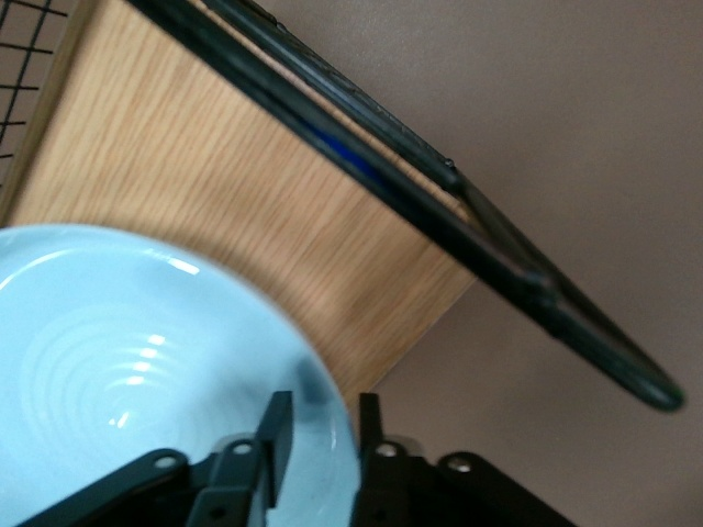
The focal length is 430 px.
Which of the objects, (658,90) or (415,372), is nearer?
(658,90)

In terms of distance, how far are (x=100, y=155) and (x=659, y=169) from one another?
316 mm

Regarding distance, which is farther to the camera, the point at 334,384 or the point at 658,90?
the point at 658,90

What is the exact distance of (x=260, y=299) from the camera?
14.7 cm

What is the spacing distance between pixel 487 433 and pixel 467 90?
0.273 meters

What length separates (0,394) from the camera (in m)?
0.168

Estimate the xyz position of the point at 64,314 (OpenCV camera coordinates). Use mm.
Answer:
(-106, 18, 154)

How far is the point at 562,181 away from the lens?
284 mm

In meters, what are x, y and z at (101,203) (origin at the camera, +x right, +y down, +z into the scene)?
(-0.089, -0.022, 0.148)

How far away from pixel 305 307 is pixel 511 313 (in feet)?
0.708

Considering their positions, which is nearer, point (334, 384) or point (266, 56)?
point (266, 56)

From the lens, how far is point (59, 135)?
0.141m

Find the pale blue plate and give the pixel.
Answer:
[133,331]

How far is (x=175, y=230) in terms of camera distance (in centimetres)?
14.8

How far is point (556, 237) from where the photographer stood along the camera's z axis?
29.8 centimetres

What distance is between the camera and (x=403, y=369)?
0.346 m

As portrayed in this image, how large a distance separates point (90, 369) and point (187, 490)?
8.1 cm

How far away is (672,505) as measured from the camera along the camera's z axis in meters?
0.367
